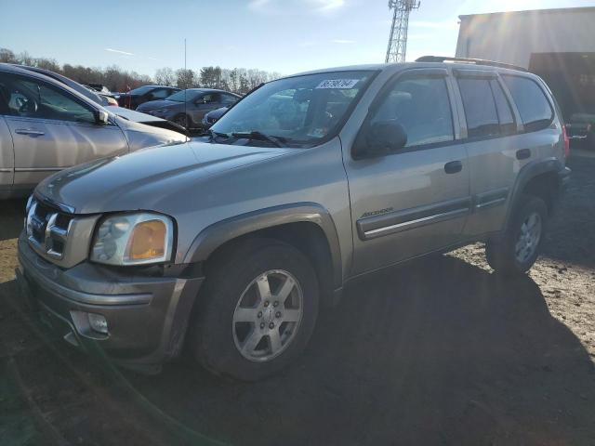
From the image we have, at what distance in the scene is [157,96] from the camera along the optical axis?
17.8 meters

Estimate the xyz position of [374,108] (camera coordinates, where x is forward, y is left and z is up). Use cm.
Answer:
(314, -50, 75)

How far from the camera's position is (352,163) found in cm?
292

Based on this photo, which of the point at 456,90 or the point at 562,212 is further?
the point at 562,212

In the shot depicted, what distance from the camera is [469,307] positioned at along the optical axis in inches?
152

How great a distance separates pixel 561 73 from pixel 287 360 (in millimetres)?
21404

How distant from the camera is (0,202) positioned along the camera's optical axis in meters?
5.97

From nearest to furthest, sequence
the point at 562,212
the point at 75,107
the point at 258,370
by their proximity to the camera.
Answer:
the point at 258,370 < the point at 75,107 < the point at 562,212

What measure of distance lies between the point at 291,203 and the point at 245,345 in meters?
0.80

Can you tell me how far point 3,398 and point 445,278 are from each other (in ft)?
11.7

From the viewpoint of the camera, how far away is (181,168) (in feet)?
8.59

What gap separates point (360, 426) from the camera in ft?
7.81

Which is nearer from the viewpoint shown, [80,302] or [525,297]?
[80,302]

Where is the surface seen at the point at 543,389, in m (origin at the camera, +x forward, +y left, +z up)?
(2.74, -1.41, -0.95)

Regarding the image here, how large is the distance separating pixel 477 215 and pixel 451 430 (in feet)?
6.34

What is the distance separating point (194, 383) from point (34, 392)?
819 millimetres

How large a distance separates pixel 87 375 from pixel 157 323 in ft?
2.60

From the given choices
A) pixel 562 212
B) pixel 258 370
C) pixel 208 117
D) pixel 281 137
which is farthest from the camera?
pixel 208 117

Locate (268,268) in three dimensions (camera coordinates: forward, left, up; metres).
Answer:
(2.54, 0.15, -0.24)

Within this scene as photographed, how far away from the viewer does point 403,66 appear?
11.3ft

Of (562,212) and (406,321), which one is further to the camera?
(562,212)

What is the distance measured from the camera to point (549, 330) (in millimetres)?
3508

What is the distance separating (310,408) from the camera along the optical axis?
2506 mm
